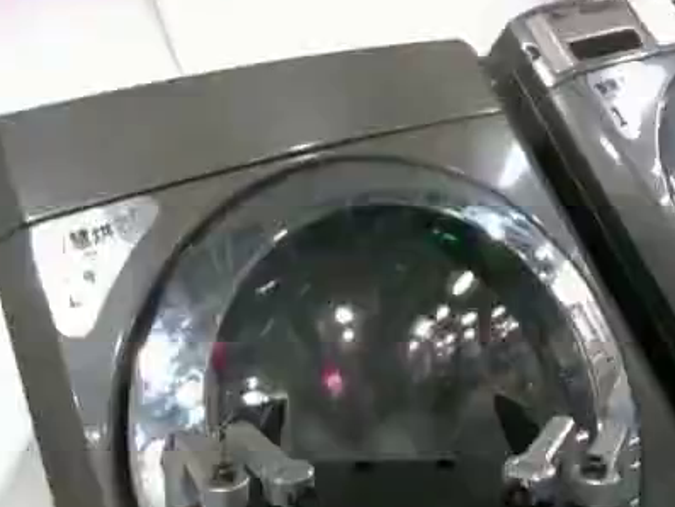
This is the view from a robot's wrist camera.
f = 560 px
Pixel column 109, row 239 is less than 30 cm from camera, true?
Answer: No.
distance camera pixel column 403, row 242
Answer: 67.4 cm.
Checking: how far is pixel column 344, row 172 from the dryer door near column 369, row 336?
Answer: 19.2 cm.
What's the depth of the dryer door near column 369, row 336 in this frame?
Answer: 65.1 cm.
